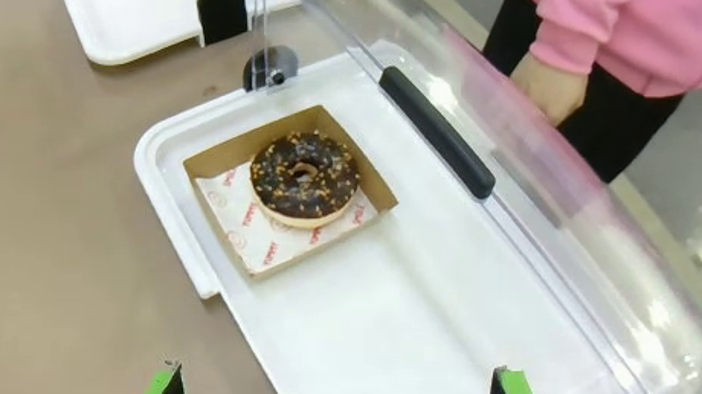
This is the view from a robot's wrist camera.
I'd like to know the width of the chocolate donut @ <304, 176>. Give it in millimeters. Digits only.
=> 89
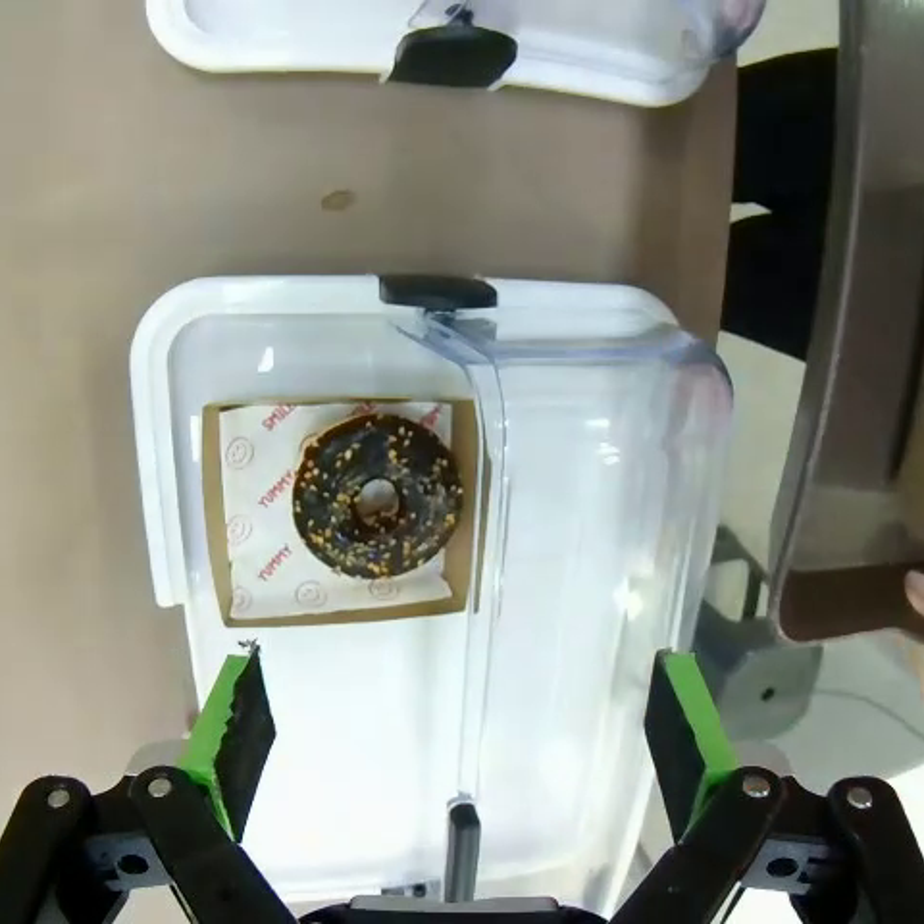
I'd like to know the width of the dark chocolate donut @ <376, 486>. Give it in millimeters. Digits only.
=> 91
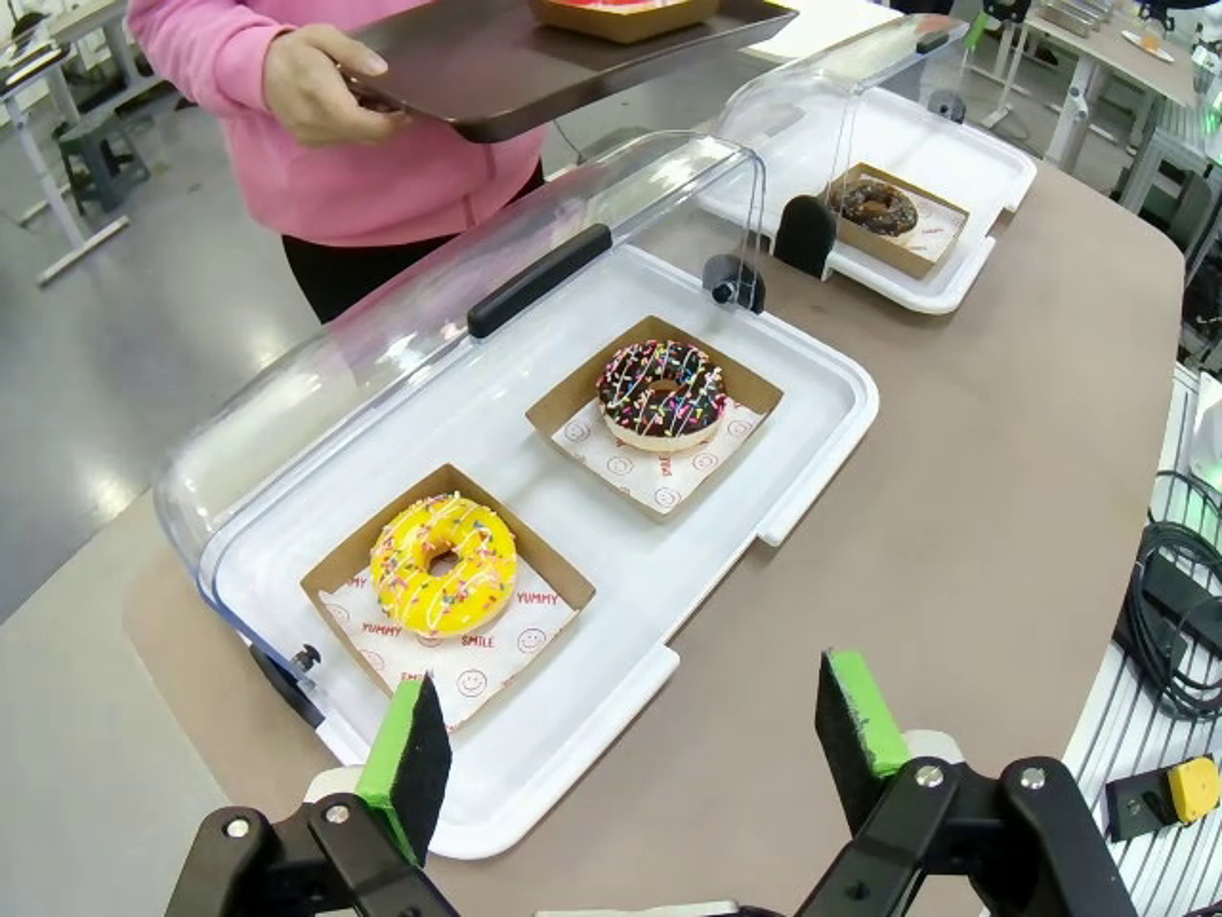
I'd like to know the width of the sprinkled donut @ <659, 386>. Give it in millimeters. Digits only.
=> 90
